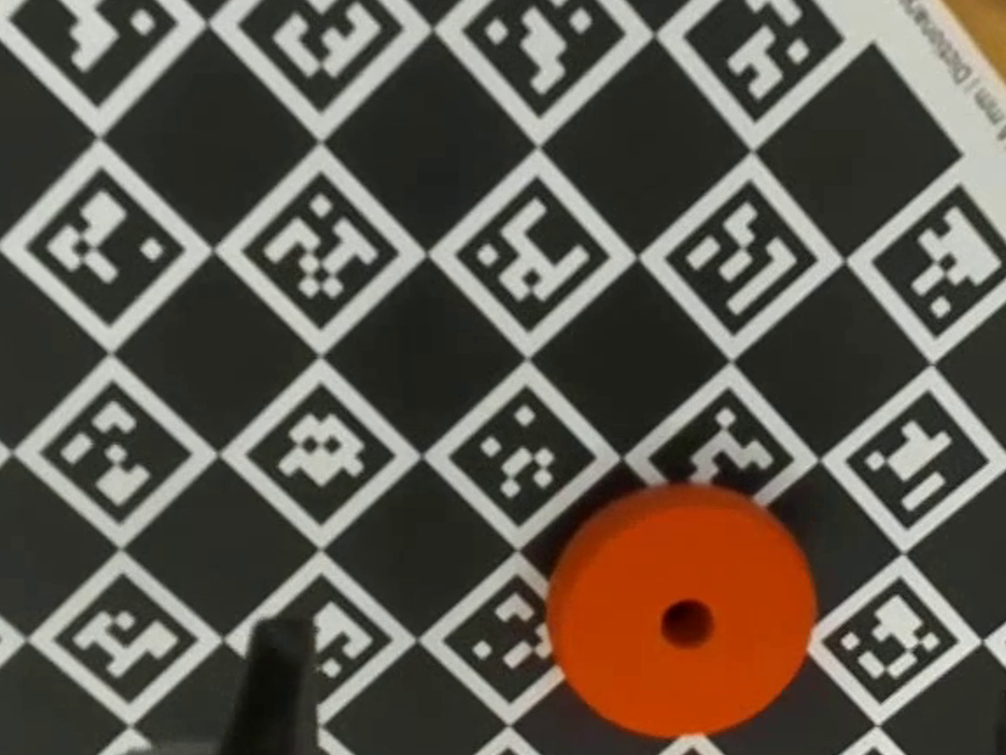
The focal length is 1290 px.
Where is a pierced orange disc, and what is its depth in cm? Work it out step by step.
Location: (651, 571)
Opposite edges: (550, 624), (816, 597)
Apparent span = √((816 - 550)² + (624 - 597)²) = 267 px
Actual span ≈ 3.7 cm
Distance from the camera = focal length × actual span / apparent span = 1290 × 3.7 / 267 = 17.9 cm
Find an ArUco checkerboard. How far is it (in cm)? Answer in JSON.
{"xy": [417, 512], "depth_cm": 18.3}
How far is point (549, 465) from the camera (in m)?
0.181
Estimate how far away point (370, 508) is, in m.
0.182
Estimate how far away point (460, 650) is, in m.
0.190
